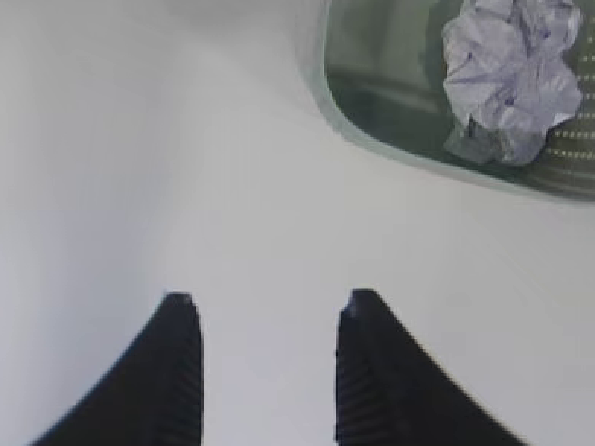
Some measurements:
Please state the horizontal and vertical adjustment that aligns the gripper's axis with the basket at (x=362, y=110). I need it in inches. right 2.1 inches, then down 2.4 inches
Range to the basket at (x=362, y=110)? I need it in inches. 14.9 inches
